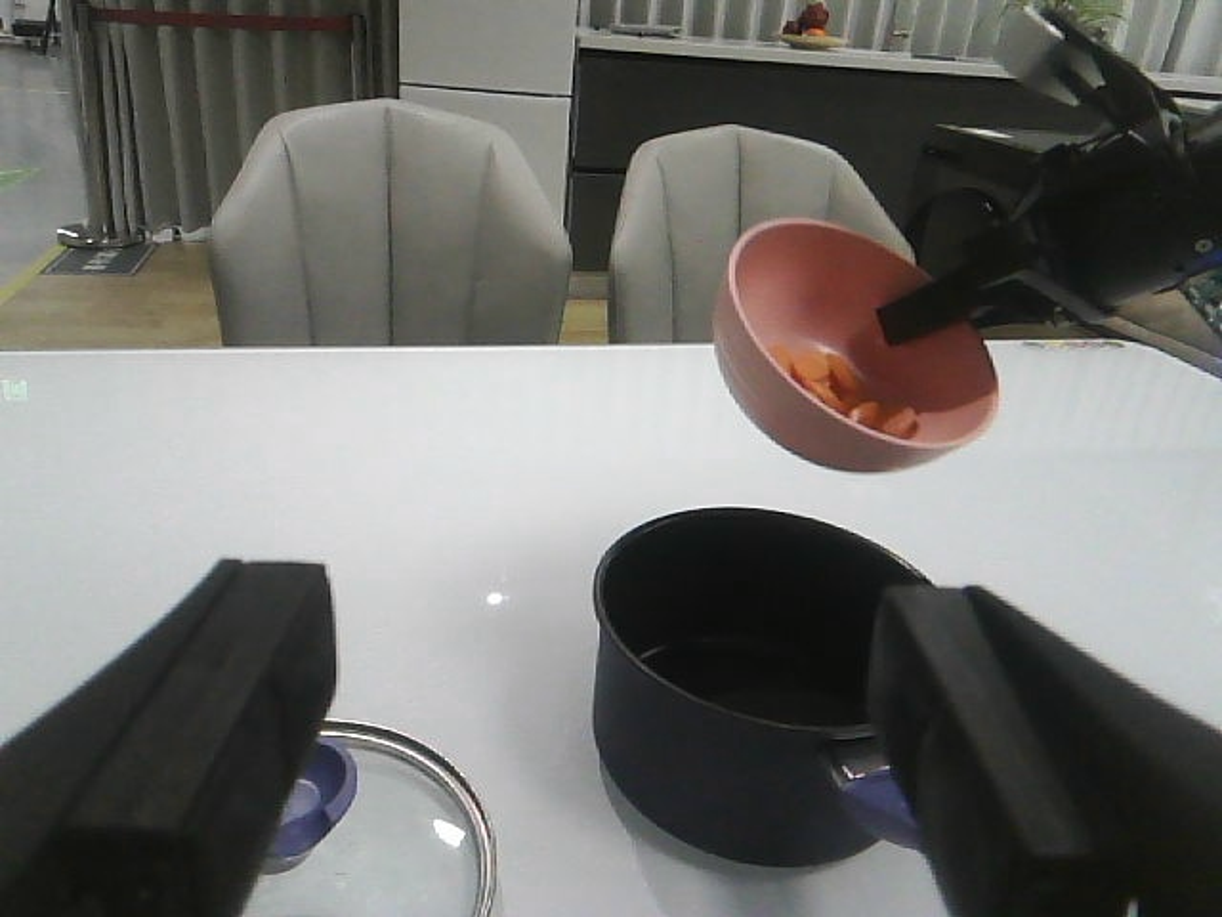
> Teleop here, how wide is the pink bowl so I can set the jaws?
Approx. 5.0 inches
